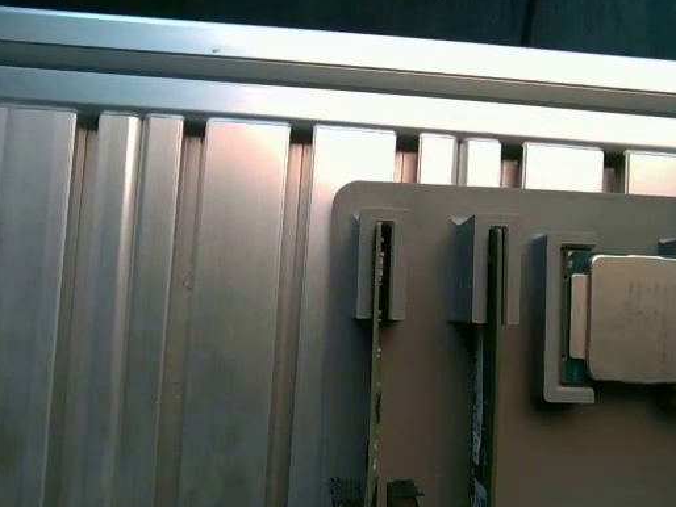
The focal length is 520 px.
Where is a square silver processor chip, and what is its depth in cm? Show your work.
Position in the image: (642, 297)
Opposite edges: (641, 383), (645, 257)
Apparent size = √((645 - 641)² + (383 - 257)²) = 126 px
Actual size ≈ 4.2 cm
Distance from the camera = focal length · actual size / apparent size = 520 · 4.2 / 126 = 17.3 cm
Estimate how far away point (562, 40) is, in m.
1.09
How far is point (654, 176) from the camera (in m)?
0.20
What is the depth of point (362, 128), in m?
0.20
